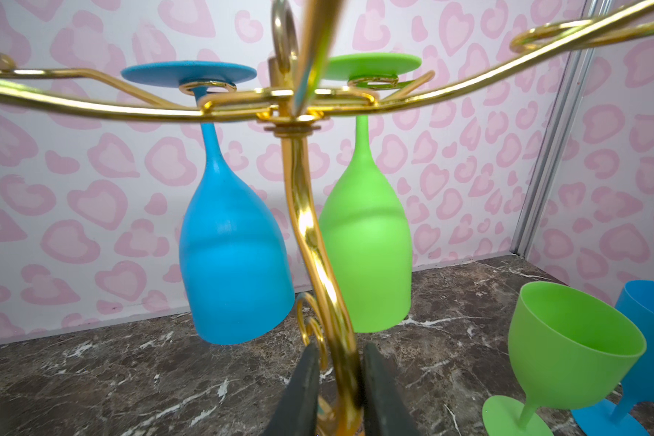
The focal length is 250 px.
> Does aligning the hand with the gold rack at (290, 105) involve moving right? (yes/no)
No.
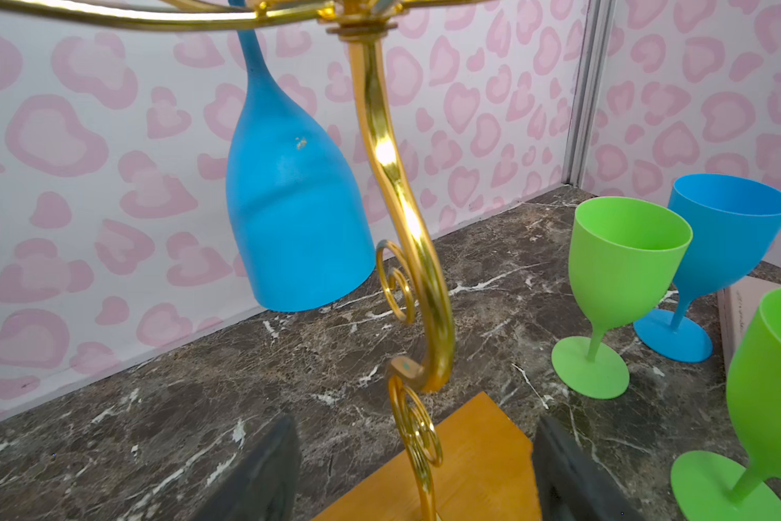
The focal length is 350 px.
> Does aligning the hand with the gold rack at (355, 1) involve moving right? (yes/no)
No.
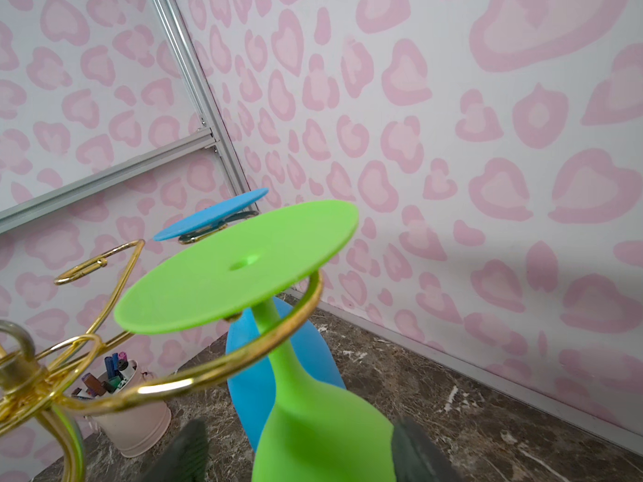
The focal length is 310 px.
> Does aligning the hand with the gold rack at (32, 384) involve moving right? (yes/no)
No.
